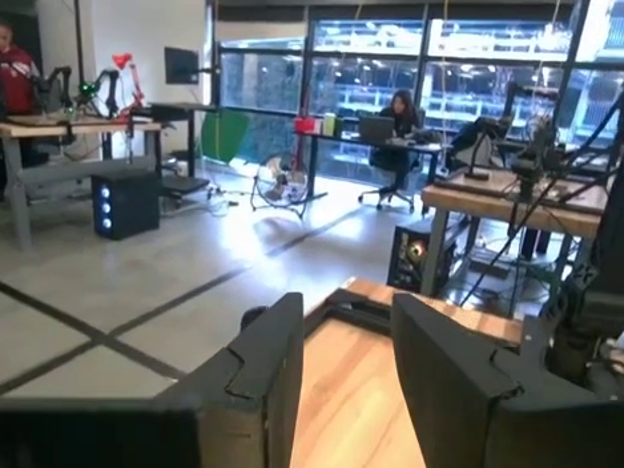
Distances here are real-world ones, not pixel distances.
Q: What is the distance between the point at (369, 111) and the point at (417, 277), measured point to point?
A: Roughly 2.85 meters in a straight line.
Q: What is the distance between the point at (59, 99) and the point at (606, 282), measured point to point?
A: Roughly 3.87 meters in a straight line.
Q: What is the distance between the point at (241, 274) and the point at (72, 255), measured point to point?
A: Roughly 1.23 meters in a straight line.
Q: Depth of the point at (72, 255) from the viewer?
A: Close to 3.05 meters.
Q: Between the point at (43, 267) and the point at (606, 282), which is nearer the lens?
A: The point at (606, 282) is nearer.
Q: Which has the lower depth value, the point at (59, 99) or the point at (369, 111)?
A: It looks like the point at (59, 99) is nearer.
